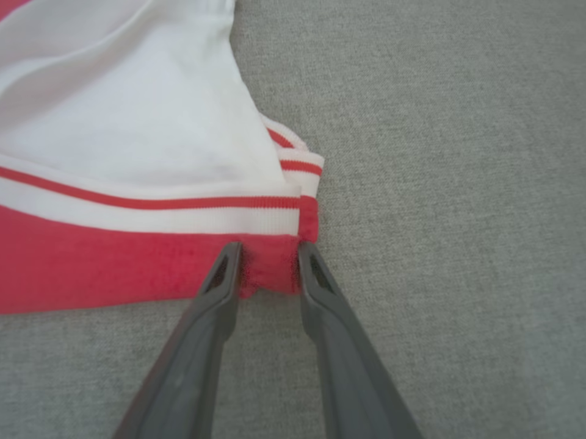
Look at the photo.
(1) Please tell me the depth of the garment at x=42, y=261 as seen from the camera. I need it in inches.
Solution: ~3.8 inches
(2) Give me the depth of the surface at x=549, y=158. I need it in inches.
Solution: ~5.0 inches
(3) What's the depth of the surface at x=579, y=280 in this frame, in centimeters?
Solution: ~10.9 centimeters
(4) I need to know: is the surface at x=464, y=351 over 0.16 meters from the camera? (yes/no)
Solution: no
